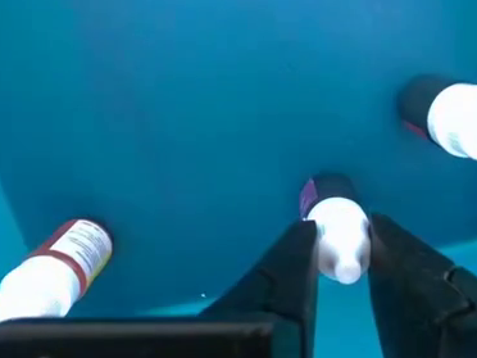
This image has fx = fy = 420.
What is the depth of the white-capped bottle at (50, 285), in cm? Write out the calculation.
True size: about 1.7 cm
Edge pixels: (25, 260), (70, 306)
Size in pixels = sqrt((70 - 25)^2 + (306 - 260)^2) = 64 px
Distance from the camera = focal length * true size / size in pixels = 420 * 1.7 / 64 = 11.2 cm
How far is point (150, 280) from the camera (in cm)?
14.2
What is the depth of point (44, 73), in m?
0.121
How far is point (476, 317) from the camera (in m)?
0.057
